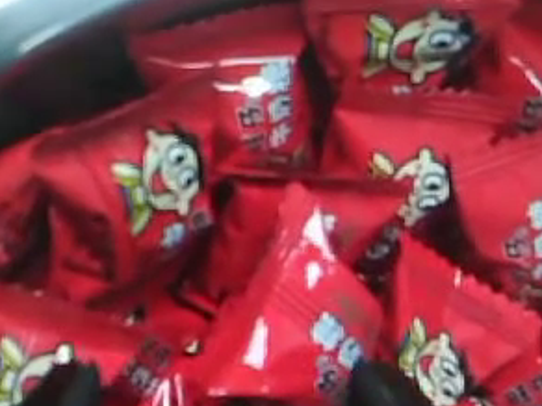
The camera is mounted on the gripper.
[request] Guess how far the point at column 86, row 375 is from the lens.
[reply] About 109 mm.
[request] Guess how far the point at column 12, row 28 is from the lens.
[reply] About 104 mm.
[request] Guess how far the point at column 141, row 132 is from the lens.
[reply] About 118 mm.
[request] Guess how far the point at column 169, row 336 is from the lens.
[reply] About 143 mm.
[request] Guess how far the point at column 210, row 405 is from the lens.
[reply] About 138 mm.
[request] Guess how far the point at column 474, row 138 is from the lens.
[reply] About 141 mm.
